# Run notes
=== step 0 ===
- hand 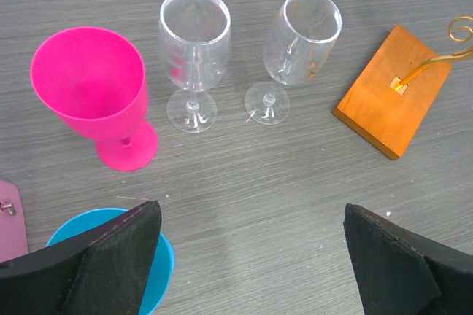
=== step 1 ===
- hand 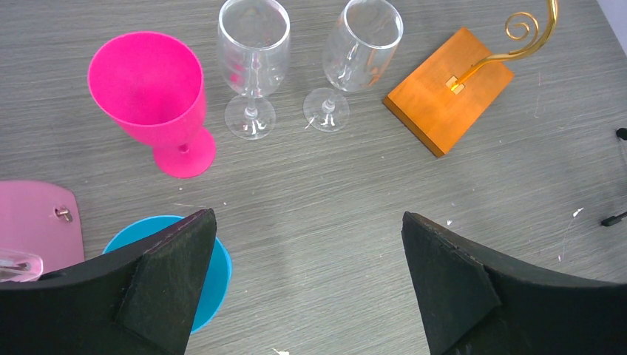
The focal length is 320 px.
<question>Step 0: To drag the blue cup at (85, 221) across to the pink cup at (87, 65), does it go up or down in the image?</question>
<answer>Up</answer>
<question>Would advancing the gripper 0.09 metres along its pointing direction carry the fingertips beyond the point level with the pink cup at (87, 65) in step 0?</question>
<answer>No</answer>
